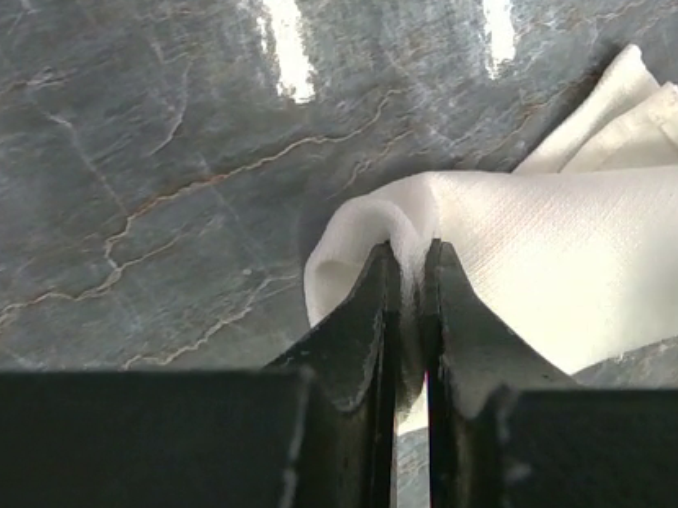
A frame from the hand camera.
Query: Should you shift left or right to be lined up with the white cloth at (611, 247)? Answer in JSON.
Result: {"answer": "right"}
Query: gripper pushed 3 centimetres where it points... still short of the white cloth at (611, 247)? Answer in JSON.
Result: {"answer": false}
